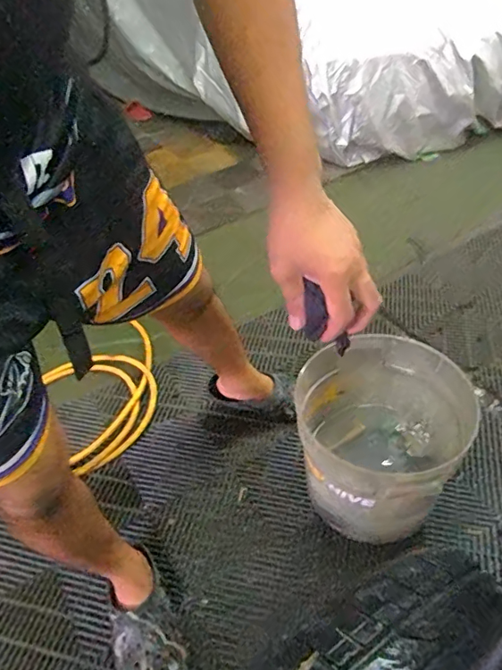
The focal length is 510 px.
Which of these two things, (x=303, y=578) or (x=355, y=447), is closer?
(x=303, y=578)

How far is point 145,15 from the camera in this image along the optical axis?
82.95 inches

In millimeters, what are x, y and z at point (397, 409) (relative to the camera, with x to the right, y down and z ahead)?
(304, 155, 1051)

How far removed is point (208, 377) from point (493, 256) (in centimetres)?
99.7

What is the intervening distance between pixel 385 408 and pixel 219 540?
438 mm

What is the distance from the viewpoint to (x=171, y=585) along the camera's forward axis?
95.7 cm

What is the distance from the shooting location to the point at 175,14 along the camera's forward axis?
82.94 inches

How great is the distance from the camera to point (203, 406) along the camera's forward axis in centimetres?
125.9

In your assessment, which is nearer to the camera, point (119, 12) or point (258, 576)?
point (258, 576)

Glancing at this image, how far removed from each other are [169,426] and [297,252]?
86.8 centimetres

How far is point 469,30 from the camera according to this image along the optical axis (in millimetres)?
1845

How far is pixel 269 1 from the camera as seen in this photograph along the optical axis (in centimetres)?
35.9

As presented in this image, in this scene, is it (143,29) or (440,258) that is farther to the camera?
(143,29)

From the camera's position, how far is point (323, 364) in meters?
1.07

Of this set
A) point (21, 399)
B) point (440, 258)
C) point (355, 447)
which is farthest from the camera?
point (440, 258)

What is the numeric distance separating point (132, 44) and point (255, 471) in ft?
6.24

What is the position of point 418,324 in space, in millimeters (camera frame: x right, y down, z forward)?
(475, -29, 1435)

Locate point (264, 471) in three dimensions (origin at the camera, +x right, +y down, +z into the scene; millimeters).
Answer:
(31, 304, 1128)

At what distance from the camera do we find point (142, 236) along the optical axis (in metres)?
0.63

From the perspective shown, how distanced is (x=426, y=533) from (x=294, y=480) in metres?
0.28

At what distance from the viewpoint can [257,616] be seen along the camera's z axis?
92.6 cm

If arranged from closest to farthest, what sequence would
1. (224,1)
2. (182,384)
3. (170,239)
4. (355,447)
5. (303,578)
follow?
(224,1) < (170,239) < (303,578) < (355,447) < (182,384)

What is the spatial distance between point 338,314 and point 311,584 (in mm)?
696
